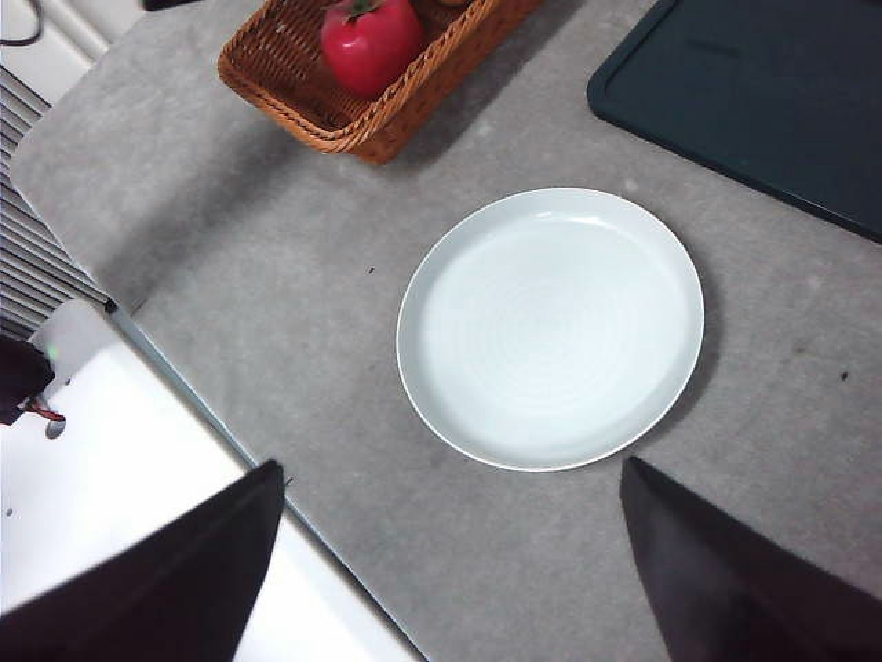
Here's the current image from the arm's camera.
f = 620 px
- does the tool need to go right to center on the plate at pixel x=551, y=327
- Yes
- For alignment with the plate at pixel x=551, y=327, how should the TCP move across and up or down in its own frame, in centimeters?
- Aligning the claw with the plate at pixel x=551, y=327 in the gripper's own frame takes 6.1cm to the right and 6.5cm down.
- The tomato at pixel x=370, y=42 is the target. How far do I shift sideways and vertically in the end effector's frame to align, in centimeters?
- To center the tomato at pixel x=370, y=42 on the tool axis, the gripper moves 5.9cm to the left and 10.2cm up.
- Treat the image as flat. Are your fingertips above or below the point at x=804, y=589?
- The fingertips appear above the point at x=804, y=589 in the image.
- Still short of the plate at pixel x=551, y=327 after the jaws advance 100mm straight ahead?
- Yes
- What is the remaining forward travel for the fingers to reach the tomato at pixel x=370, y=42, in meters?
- The approach depth from the fingertips to the tomato at pixel x=370, y=42 is about 0.389m.
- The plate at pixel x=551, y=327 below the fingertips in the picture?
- No.
